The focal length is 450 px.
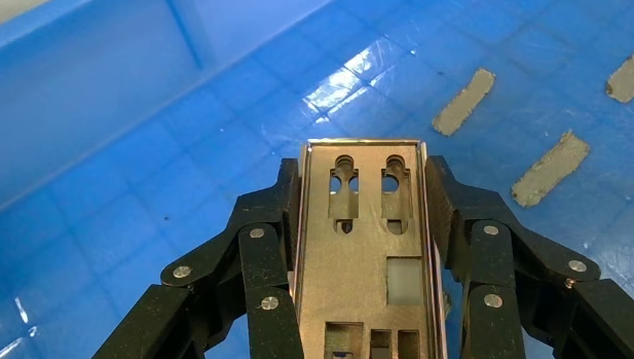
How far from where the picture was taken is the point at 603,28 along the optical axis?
23.4cm

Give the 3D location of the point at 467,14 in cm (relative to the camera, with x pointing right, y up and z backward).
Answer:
(8.7, 9.6, -25.2)

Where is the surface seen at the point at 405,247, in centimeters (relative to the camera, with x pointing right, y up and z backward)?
(3.0, -2.3, -15.3)

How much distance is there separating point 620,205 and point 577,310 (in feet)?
0.384

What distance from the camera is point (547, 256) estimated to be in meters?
0.106

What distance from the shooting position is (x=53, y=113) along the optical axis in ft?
0.682

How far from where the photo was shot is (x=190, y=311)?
0.336 feet

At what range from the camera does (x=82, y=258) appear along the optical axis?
0.205 metres

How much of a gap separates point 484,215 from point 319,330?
6.3 centimetres

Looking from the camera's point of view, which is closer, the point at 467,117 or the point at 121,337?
the point at 121,337

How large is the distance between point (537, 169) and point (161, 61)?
18.9 cm

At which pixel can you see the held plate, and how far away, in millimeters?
(369,259), 153 millimeters

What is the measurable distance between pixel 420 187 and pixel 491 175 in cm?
5.6

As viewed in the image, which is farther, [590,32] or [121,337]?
[590,32]

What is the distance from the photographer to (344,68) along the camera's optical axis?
243 millimetres

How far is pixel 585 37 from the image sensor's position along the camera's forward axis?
232 mm

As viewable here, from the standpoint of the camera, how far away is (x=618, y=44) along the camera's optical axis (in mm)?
227

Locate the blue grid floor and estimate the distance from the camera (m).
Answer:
(101,249), 0.206 m
